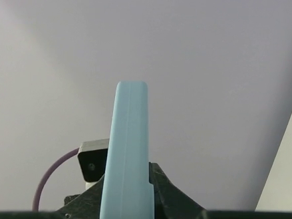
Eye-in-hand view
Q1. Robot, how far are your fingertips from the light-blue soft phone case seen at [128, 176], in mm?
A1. About 66 mm from the light-blue soft phone case seen at [128, 176].

